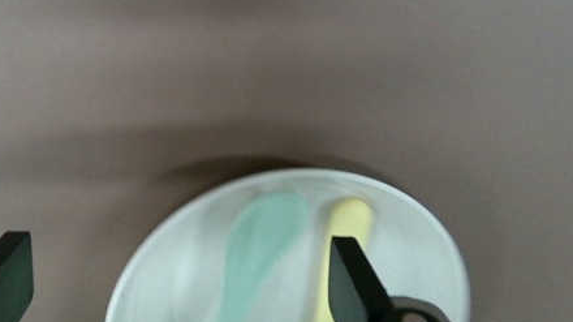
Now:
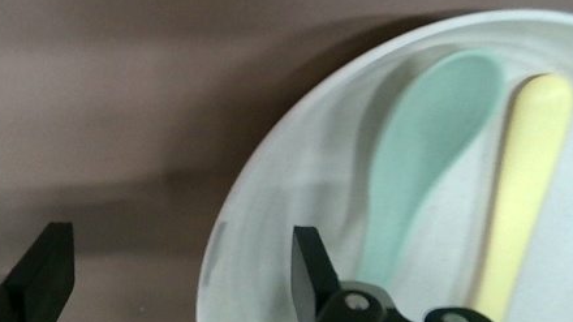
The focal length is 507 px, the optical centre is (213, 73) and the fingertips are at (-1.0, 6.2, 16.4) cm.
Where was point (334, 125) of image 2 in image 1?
[206, 225]
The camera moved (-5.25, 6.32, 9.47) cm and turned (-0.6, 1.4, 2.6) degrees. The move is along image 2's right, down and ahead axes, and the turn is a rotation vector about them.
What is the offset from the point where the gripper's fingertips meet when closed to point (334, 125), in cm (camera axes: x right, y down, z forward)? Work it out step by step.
Same point in image 1: (206, 225)
Lens distortion: small
Without the rotation = (206, 225) rotated by (0.6, -1.4, -2.6) degrees = (200, 220)
Disparity in x = 200 - 334 = -134 px
Pixels from centre = 200 - 213 = -13 px
Depth = (focal length * move right - pixels from centre * move ahead) / disparity = (507 * (-5.25) - (-13) * 9.47) / (-134) = (-2661.75 - (-123.11)) / (-134) = -2538.64 / (-134) = 18.9 cm
Right of the camera = (x - centre x) * depth / focal length = (334 - 213) * 18.9 / 507 = 4.5 cm
Down from the camera = (y - centre y) * depth / focal length = (125 - 73) * 18.9 / 507 = 1.9 cm
Offset = (right, down, depth) - fingertips = (4.5, 1.9, 18.9) - (-1.0, 6.2, 16.4) = (5.5, -4.3, 2.5) cm
Between the fingers? no
